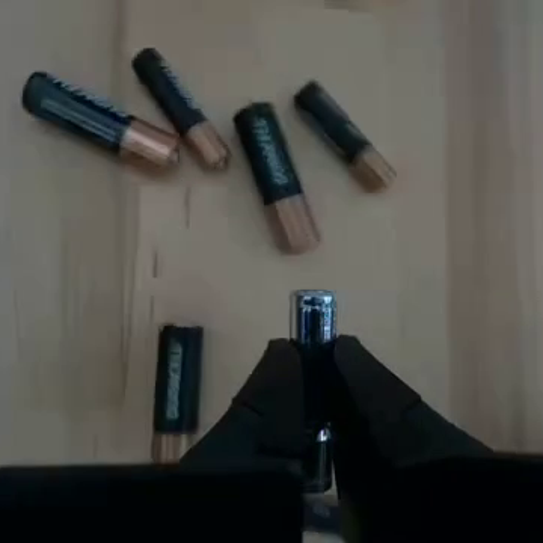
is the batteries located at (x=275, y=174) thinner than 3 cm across yep
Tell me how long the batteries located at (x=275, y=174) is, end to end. approximately 50 mm
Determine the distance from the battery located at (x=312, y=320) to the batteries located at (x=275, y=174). approximately 69 mm
